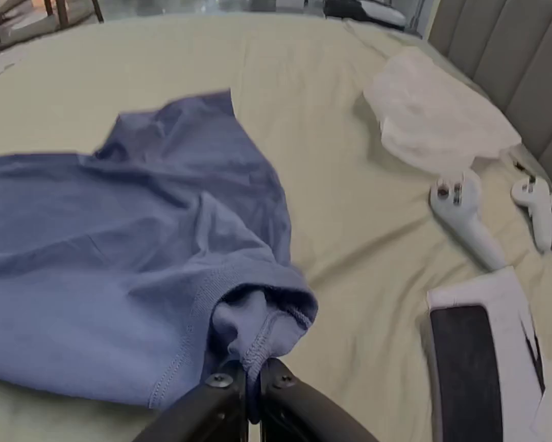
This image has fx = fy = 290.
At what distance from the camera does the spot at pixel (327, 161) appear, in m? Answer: around 0.356 meters
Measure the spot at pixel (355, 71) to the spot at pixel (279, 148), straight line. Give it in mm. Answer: around 325 millimeters
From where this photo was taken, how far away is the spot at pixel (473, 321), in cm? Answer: around 23.2 centimeters
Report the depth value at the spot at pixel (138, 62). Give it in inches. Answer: around 19.9 inches
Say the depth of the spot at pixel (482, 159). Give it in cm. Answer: around 42.0 centimeters
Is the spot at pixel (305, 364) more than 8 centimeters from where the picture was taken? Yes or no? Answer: yes
